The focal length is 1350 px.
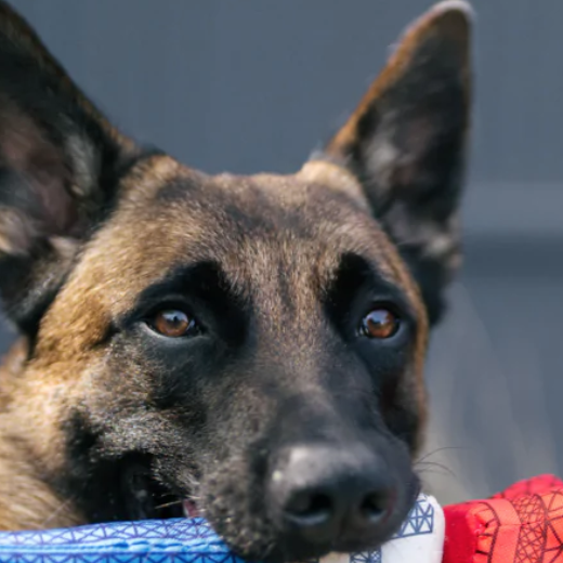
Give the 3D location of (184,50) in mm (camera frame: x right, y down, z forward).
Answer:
(-314, -747, 4482)

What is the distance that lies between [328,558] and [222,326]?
0.50 meters

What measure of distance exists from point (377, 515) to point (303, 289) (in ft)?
1.86

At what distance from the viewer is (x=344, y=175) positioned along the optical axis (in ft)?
8.82

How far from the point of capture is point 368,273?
2285mm

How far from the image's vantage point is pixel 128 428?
2087mm

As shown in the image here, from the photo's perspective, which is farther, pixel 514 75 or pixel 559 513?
pixel 514 75

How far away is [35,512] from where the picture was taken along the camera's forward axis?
2.17 m

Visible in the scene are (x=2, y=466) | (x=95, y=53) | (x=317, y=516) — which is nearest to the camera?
(x=317, y=516)

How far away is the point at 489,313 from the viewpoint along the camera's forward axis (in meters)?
4.57

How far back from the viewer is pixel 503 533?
1.78 m

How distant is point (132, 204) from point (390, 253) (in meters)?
0.48

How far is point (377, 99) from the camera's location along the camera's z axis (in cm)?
263

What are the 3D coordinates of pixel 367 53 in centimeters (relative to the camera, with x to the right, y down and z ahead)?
(29, -76, 459)

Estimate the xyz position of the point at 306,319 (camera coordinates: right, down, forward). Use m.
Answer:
(0.04, 0.06, 2.17)

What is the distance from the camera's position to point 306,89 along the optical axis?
14.9ft

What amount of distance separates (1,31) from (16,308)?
0.46 metres

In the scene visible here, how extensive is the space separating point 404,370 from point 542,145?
97.3 inches

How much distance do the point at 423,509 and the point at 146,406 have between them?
1.60 feet

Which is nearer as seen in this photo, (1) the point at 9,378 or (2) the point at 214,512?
(2) the point at 214,512

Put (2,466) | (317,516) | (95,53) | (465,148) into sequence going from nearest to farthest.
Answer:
(317,516) < (2,466) < (465,148) < (95,53)

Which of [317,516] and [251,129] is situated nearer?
[317,516]

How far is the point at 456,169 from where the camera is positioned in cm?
273
